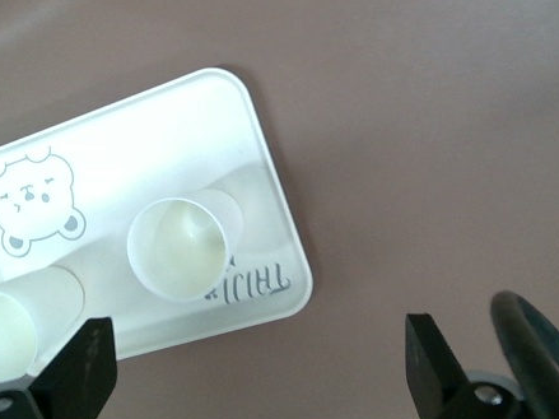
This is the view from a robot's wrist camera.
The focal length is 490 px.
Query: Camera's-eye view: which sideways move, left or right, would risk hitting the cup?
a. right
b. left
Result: b.
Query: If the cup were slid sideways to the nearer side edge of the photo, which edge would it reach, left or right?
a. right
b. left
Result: b.
